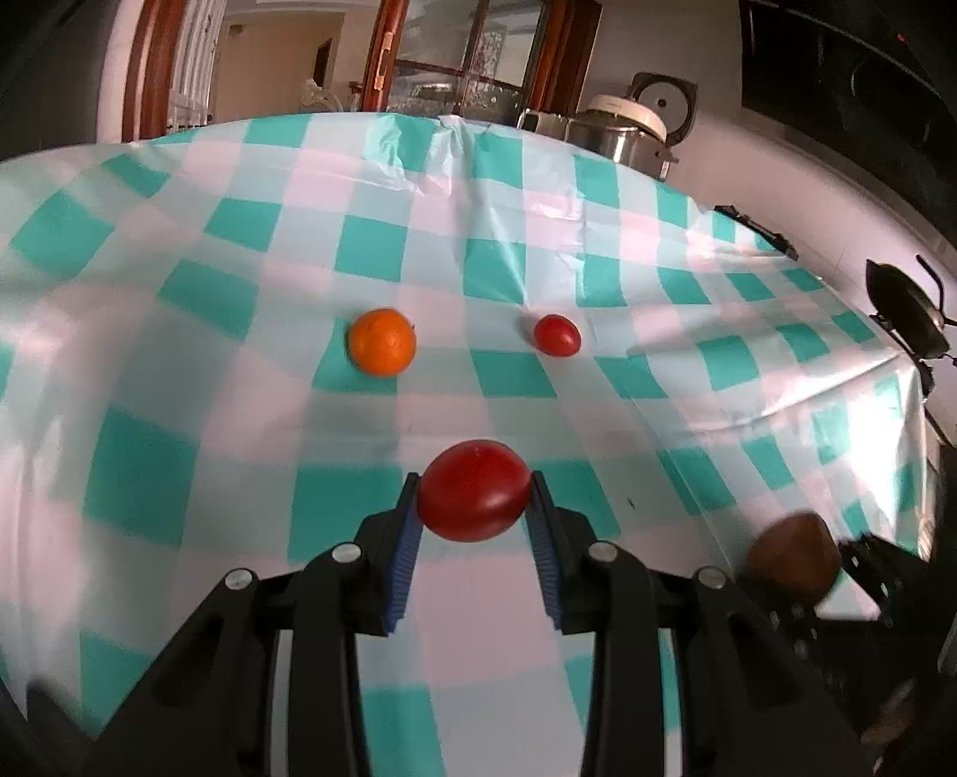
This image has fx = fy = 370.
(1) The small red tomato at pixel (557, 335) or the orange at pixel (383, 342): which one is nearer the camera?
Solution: The orange, by the look of it.
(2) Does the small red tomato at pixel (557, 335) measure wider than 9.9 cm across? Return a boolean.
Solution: False
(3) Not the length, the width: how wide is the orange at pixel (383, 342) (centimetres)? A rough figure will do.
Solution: It measures about 5 cm.
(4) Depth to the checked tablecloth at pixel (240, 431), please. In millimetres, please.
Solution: Depth: 169 mm.
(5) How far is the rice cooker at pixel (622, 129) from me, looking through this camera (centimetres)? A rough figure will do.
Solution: Depth: 72 cm.
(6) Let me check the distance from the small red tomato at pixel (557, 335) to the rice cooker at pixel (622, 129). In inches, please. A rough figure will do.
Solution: Best guess: 33 in.
